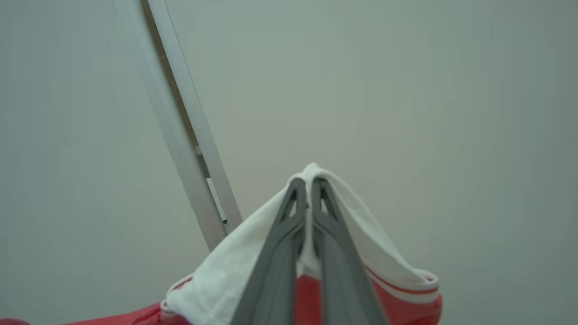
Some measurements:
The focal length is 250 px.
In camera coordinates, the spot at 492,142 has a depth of 15.6 in.
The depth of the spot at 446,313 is 17.1 in.
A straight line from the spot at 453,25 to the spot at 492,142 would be 8.0 in long.
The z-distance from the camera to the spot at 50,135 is 19.6 in.
